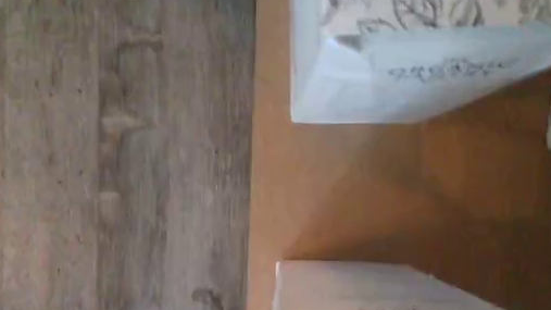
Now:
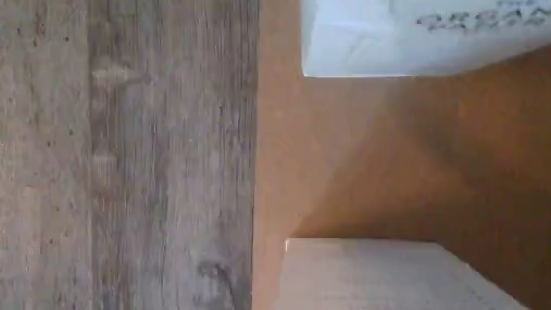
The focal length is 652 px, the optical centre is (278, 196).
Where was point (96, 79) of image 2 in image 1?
[105, 126]
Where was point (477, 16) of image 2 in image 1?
[430, 69]
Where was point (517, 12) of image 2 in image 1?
[457, 66]
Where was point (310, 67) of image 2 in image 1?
[301, 111]
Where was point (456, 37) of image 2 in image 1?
[417, 86]
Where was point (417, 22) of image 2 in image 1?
[389, 73]
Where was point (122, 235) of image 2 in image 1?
[124, 265]
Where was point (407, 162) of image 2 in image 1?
[379, 195]
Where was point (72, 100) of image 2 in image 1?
[82, 144]
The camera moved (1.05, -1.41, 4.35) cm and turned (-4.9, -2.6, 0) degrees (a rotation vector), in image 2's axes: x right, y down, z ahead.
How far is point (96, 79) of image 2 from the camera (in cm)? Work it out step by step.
Same point in image 1: (105, 126)
Lens distortion: small
Without the rotation = (105, 126) rotated by (4.9, 2.6, 0) degrees = (134, 70)
Shift in x = 134 - 96 = 38 px
Pixels from centre = 134 - 278 = -144 px
Depth = (focal length × move right - pixels from centre × move ahead) / shift = (652 × 1.05 - (-144) × 4.35) / 38 = (684.6 - (-626.4)) / 38 = 1311 / 38 = 34.5 cm
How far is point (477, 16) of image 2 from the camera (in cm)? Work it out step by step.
Same point in image 1: (430, 69)
Lens distortion: small
Without the rotation = (430, 69) rotated by (4.9, 2.6, 0) degrees = (465, 8)
Shift in x = 465 - 477 = -12 px
Pixels from centre = 465 - 278 = 187 px
Depth = (focal length × move right - pixels from centre × move ahead) / shift = (652 × 1.05 - 187 × 4.35) / (-12) = (684.6 - 813.45) / (-12) = -128.85 / (-12) = 10.7 cm
